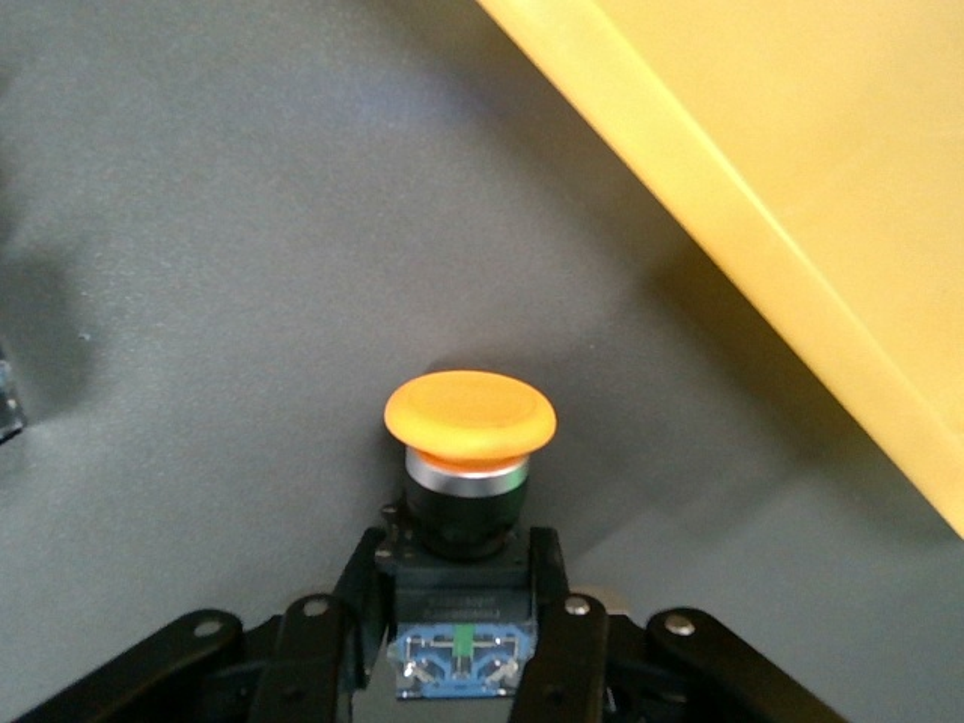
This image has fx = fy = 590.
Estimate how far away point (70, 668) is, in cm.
16.5
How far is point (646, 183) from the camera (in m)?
0.11
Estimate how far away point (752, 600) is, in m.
0.19
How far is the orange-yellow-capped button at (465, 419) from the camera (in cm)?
13.5
